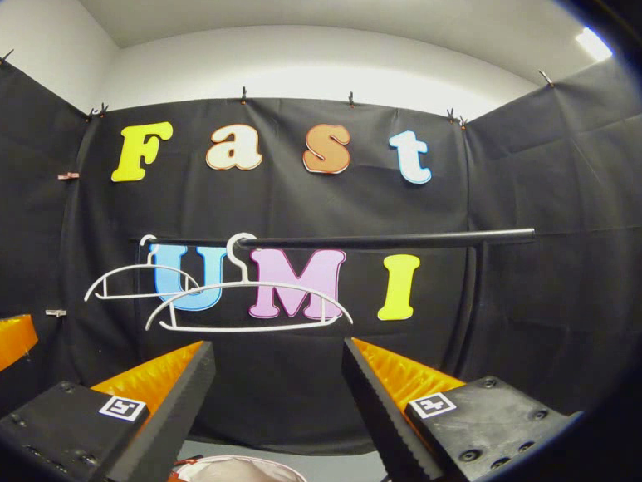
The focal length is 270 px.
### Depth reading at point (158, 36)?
111.1cm

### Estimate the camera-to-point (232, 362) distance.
92.3cm

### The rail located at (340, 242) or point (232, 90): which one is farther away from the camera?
point (232, 90)

